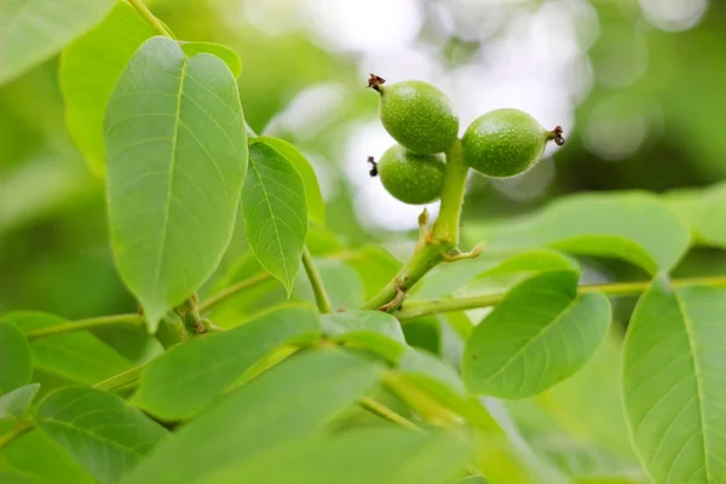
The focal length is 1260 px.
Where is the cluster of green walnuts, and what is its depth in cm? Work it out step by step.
Pixel: (441, 132)
Opposite edges: (368, 159), (564, 142)
Size in pixels = sqrt((564 - 368)^2 + (159 - 142)^2) = 197 px
Actual size: about 6.5 cm
Distance = focal length * actual size / size in pixels = 1260 * 6.5 / 197 = 41.6 cm
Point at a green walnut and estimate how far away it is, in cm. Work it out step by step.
Pixel: (506, 143)
Opposite edges: (464, 150), (562, 133)
Size in pixels = sqrt((562 - 464)^2 + (150 - 133)^2) = 99 px
Actual size: about 3.3 cm
Distance = focal length * actual size / size in pixels = 1260 * 3.3 / 99 = 42.0 cm
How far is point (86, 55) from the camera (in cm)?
43.7
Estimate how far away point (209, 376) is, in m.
0.344
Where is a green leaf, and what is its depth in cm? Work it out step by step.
Pixel: (172, 171)
Opposite edges: (153, 330), (177, 45)
Size in pixels = sqrt((177 - 153)^2 + (330 - 45)^2) = 286 px
Actual size: about 7.9 cm
Distance = focal length * actual size / size in pixels = 1260 * 7.9 / 286 = 34.8 cm
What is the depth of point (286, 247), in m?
0.390
